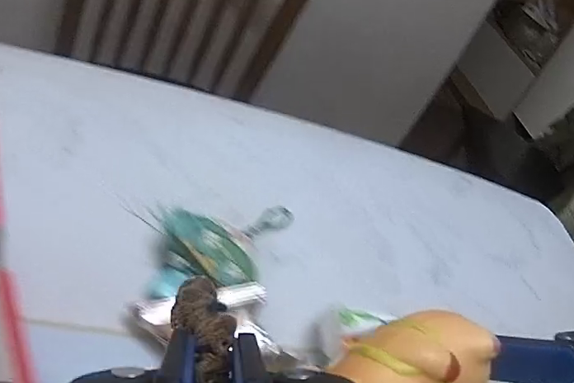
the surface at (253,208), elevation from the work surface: 0.0 centimetres.
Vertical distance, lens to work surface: 33.6 centimetres.
